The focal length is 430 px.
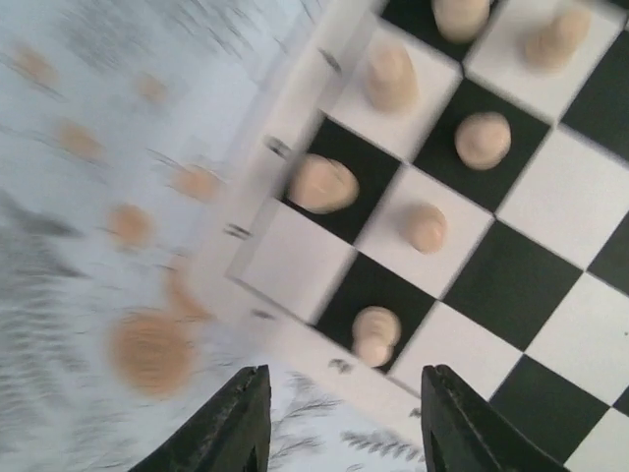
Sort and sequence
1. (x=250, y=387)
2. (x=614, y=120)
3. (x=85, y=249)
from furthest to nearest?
(x=85, y=249)
(x=614, y=120)
(x=250, y=387)

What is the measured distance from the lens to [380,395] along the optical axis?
0.557 feet

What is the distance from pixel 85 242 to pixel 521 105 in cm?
18.5

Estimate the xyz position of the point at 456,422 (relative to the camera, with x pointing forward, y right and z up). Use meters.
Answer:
(0.066, 0.022, -0.029)

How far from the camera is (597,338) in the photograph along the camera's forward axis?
0.15 m

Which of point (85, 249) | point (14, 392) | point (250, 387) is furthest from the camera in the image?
point (14, 392)

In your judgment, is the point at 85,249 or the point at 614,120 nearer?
the point at 614,120

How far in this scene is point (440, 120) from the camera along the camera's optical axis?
0.493 feet

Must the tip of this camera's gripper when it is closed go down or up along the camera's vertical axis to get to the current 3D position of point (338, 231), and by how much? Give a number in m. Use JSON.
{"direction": "up", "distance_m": 0.036}

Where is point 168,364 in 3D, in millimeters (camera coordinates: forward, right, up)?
(191, -64, -57)

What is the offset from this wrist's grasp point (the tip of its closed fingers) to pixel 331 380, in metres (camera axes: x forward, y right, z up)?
(0.079, 0.000, -0.025)

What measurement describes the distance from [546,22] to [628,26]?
2.5cm

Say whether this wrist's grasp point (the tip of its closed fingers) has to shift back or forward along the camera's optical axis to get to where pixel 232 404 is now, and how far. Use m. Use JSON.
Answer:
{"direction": "back", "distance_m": 0.021}

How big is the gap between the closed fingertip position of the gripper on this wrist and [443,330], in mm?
78

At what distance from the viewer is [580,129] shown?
0.14 metres

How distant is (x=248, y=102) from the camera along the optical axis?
166 millimetres

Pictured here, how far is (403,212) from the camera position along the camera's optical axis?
0.16m

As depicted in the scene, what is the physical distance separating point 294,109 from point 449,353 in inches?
4.35

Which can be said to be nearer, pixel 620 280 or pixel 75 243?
pixel 620 280

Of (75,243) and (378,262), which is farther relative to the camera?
(75,243)

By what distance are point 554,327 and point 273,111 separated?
132 millimetres

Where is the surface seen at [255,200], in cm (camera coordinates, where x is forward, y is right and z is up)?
(17.0, -2.3, 1.4)

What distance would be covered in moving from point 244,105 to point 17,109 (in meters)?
0.10

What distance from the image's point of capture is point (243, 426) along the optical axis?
73 millimetres

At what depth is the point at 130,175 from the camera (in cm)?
18.2

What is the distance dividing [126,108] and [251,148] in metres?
0.06

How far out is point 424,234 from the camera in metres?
0.13
